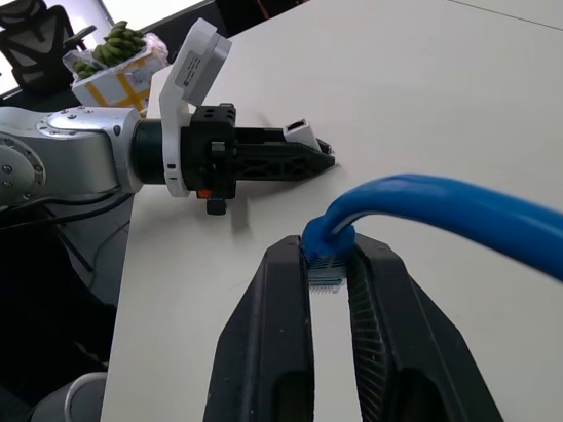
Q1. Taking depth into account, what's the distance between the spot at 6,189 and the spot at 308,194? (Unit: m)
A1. 0.20 m

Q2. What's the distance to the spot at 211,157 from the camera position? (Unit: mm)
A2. 269 mm

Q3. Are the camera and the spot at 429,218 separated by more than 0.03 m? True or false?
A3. true

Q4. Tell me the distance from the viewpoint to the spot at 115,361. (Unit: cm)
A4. 23 cm

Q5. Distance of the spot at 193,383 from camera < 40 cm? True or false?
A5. true

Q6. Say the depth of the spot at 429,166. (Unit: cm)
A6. 26 cm

